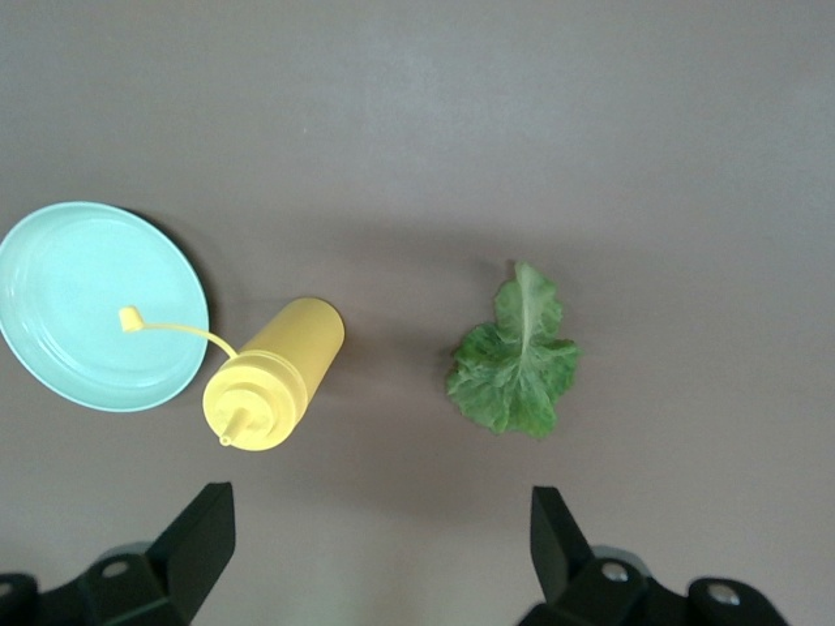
Should the end effector go left or right so it's aligned with the yellow bottle at [256, 398]? Return JSON.
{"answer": "left"}
What's the camera's distance to the yellow bottle at [256, 398] (centimeters)? Return JSON.
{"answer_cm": 31.0}
